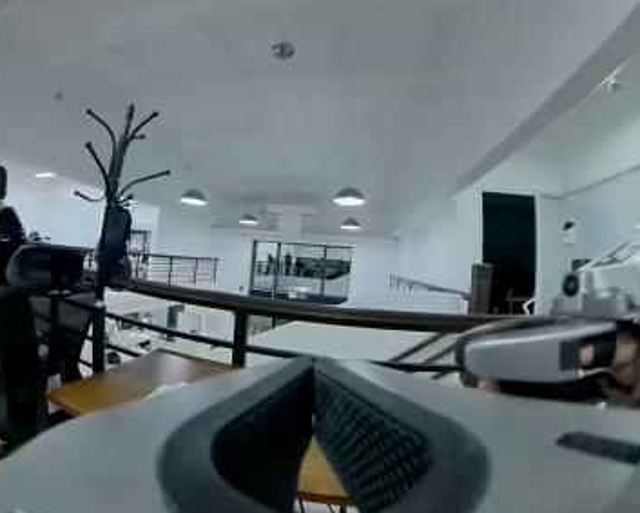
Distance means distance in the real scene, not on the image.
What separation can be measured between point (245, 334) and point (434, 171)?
10.504 ft

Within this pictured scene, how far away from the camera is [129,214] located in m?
0.868

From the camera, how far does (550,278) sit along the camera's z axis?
3.195 metres

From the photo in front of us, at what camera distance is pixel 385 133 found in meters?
4.153

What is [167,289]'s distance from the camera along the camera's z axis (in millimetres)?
1242

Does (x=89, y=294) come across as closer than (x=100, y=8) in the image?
Yes

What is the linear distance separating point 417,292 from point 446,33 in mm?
2650

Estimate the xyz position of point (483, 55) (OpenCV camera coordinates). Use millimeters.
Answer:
(1436, -1686, 1820)

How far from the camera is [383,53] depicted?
2577 millimetres

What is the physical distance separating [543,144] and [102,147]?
256.14 inches

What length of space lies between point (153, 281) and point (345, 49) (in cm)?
301.2

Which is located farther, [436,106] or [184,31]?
[436,106]

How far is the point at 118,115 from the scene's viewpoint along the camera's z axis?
137.34 inches

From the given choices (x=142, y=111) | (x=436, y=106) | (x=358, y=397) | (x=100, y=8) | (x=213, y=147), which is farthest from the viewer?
(x=213, y=147)

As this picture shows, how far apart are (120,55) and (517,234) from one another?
5839 millimetres

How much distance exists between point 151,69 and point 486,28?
391.7 centimetres

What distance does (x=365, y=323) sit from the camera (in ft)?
3.710

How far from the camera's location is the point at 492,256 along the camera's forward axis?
345.7cm

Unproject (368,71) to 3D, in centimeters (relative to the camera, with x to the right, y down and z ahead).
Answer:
(62.4, -222.8, 288.6)

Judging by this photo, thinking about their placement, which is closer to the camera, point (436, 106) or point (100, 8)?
point (100, 8)

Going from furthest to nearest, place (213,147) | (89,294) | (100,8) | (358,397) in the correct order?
(213,147) > (100,8) > (89,294) > (358,397)

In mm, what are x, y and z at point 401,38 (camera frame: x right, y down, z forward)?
(900, -2269, 2340)

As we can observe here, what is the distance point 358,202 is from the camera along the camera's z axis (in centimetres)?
440.5
